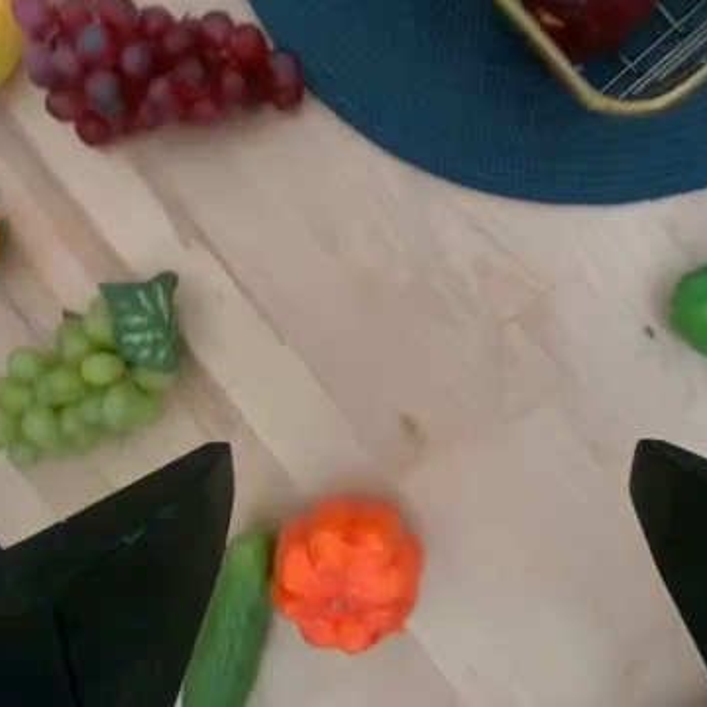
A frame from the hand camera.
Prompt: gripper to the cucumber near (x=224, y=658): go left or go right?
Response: I'd say left.

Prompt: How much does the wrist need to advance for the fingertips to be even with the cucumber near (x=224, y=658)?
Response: Still 0.168 metres.

